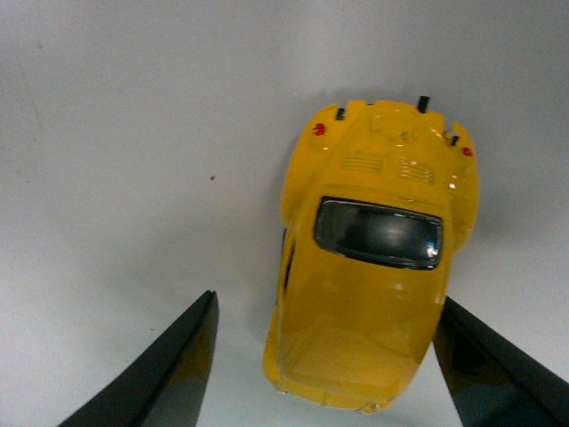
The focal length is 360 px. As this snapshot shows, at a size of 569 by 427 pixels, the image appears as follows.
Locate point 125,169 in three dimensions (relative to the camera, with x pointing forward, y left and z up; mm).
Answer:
(116, 52, 16)

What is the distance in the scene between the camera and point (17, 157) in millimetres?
122

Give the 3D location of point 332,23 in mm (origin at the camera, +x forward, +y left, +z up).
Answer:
(84, -12, 47)

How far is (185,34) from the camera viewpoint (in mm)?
93

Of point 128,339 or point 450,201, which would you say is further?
point 128,339

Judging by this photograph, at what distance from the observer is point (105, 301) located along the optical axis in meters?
0.15

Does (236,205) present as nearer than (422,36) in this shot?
No

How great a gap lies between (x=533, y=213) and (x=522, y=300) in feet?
0.10

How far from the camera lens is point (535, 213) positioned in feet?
0.31

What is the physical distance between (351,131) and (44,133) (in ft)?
0.33

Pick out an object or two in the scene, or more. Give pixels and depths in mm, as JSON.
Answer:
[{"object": "yellow beetle toy", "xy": [373, 268], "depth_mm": 73}]

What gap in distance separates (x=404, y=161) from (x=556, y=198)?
5.1cm

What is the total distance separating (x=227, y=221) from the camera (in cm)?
11.7

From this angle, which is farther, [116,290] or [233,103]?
[116,290]

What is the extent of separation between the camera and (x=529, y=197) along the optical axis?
0.09 metres

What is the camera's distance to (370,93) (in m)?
0.09

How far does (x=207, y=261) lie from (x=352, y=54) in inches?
3.23

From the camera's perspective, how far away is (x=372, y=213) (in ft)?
0.24
